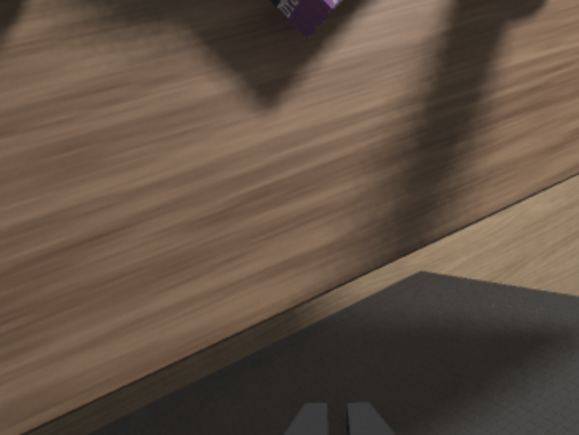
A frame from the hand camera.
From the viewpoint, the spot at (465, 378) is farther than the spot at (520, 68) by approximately 35.7 centimeters.
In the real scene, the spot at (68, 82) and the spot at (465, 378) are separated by 61.0 centimeters, point to point.
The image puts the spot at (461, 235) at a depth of 123.7 centimeters.
